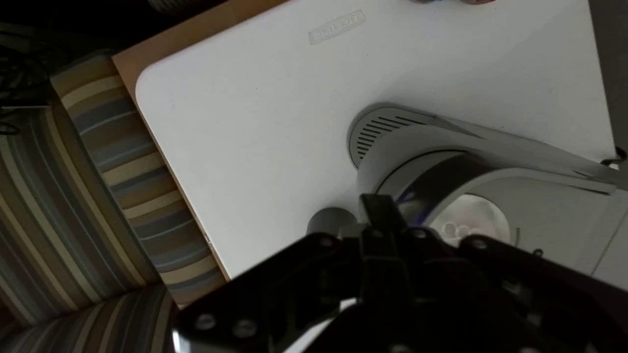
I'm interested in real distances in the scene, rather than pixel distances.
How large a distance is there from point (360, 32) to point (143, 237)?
0.496 m

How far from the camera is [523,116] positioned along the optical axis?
1.646 feet

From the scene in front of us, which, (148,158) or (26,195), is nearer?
(148,158)

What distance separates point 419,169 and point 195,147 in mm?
400

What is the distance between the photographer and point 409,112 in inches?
19.25

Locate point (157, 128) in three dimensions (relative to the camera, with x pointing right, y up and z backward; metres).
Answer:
(-0.228, 0.070, -0.528)

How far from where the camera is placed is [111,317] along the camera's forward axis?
80.5cm

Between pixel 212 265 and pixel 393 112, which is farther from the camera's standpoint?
pixel 212 265

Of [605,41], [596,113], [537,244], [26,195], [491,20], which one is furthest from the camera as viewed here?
[26,195]

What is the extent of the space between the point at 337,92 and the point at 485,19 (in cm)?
21.0

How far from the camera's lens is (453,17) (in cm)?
46.8

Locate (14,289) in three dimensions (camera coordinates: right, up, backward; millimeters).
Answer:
(-750, -283, -907)

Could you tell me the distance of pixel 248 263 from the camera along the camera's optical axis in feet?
1.929

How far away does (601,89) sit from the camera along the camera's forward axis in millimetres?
489

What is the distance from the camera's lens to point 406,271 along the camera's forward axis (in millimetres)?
99

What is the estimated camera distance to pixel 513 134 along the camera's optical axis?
1.672 ft

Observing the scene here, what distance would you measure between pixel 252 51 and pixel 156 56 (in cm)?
15.6

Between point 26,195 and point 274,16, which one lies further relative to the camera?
point 26,195

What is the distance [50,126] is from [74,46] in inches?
7.56

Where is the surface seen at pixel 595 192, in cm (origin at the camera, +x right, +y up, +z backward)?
(16.5, -0.9, -21.3)

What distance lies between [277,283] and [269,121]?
43.5cm

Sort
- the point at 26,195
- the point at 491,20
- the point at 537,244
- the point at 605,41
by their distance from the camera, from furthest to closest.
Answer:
1. the point at 26,195
2. the point at 605,41
3. the point at 491,20
4. the point at 537,244

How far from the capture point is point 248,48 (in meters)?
0.490
